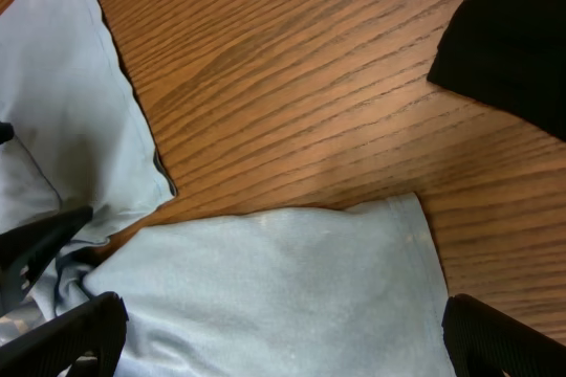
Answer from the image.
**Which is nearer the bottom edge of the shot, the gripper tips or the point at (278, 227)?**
The gripper tips.

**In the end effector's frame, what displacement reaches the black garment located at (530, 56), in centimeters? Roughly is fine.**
Right: 11 centimeters, then up: 6 centimeters, then forward: 9 centimeters.

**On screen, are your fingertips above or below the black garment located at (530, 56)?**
Below.

